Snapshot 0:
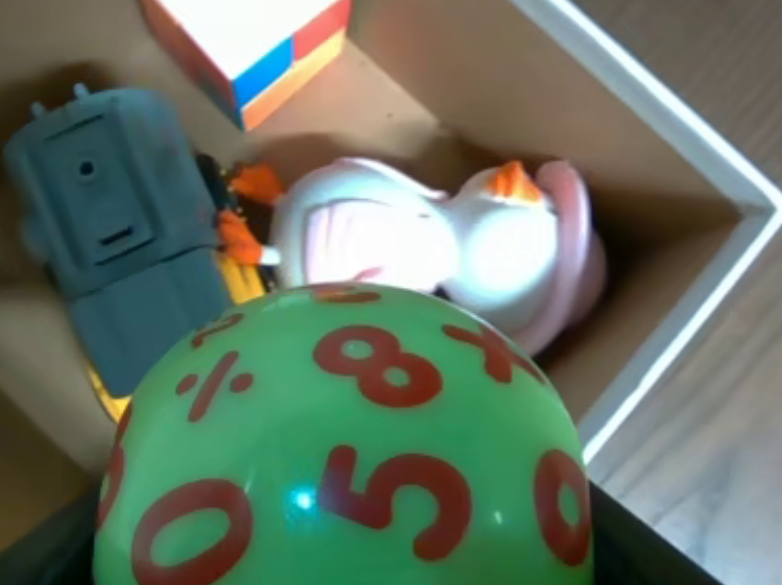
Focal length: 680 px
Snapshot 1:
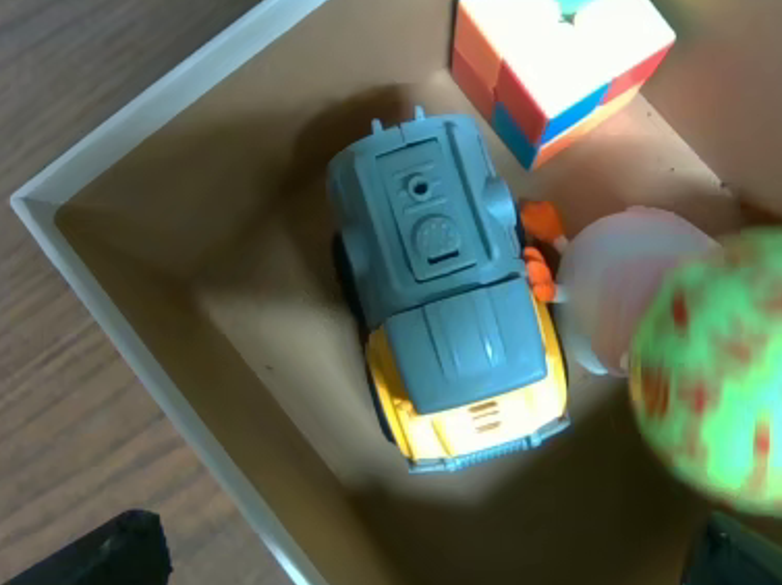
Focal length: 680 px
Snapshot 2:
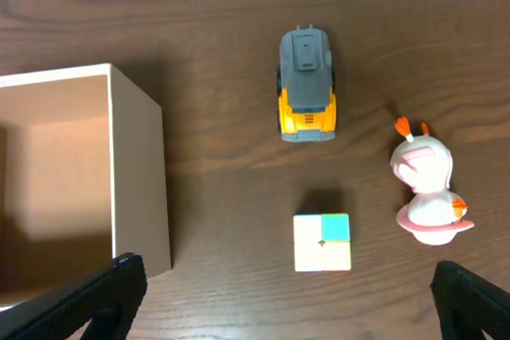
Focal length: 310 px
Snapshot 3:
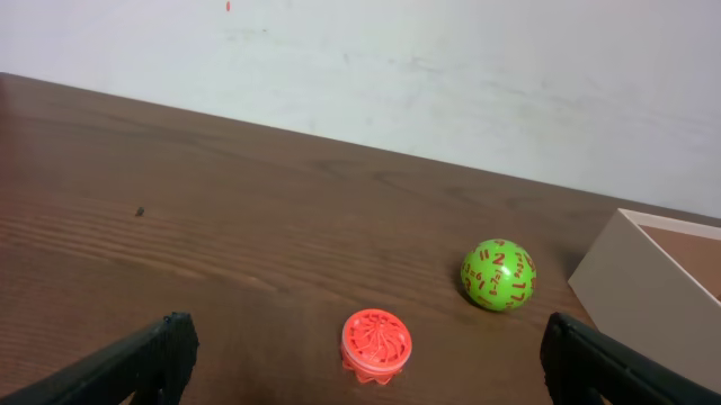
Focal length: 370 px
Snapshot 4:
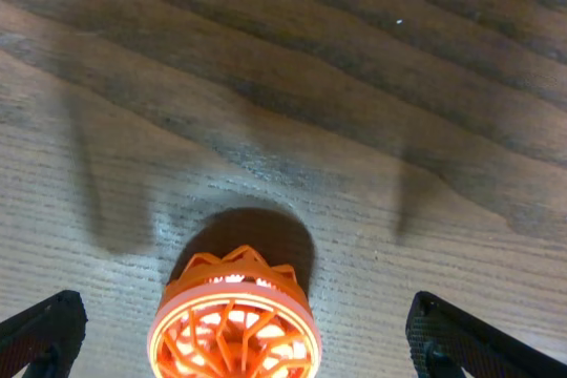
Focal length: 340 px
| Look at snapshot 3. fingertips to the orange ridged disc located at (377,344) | 7.1 inches. |
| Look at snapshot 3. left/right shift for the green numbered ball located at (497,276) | Right: 4.6 inches. |
